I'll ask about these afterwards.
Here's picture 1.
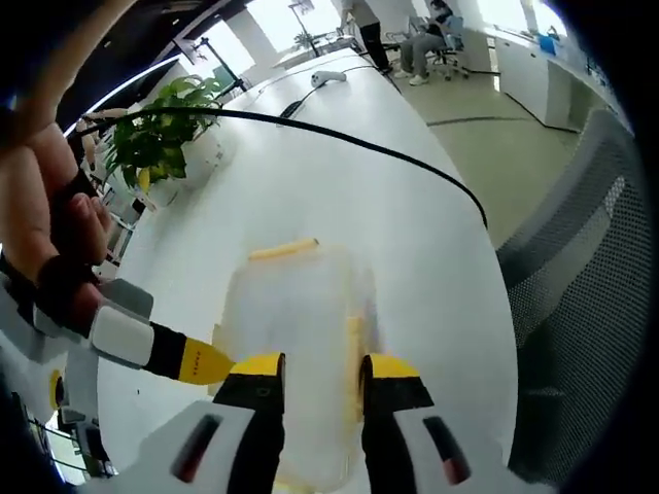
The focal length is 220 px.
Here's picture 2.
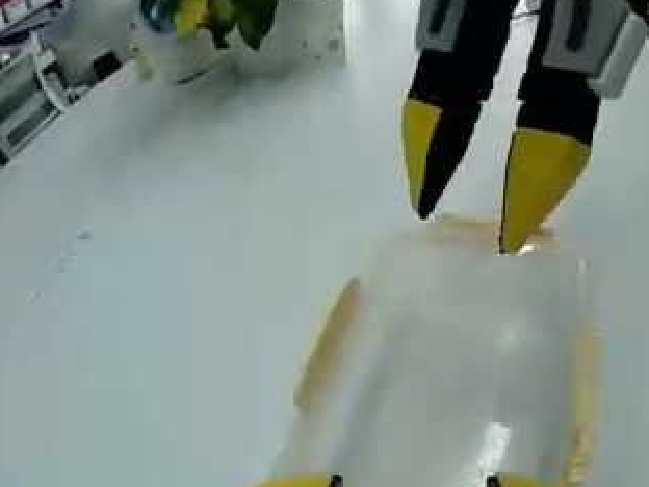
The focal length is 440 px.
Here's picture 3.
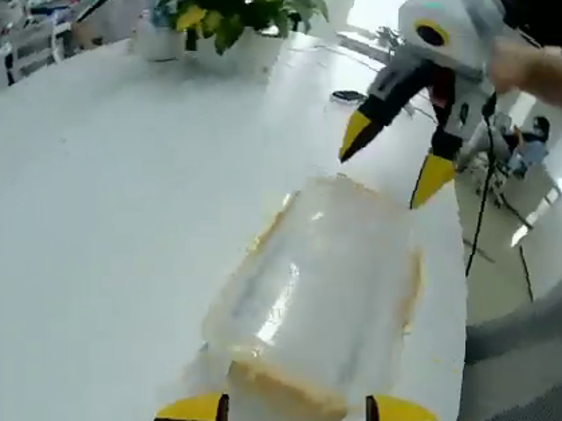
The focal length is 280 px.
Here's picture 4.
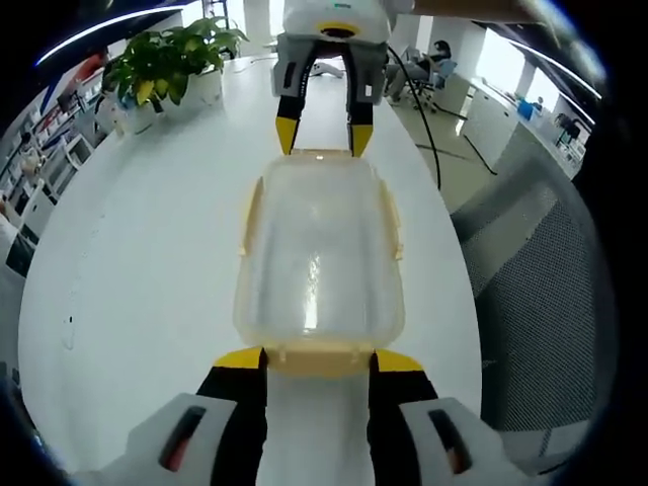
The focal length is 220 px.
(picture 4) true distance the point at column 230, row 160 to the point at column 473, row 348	42.9 cm.
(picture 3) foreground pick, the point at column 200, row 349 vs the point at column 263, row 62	The point at column 200, row 349.
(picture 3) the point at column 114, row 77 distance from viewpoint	52.2 cm.
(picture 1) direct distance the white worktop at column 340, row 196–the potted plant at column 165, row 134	45.8 cm.
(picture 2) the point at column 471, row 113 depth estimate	16.9 cm.
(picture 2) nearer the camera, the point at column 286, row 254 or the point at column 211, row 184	The point at column 286, row 254.
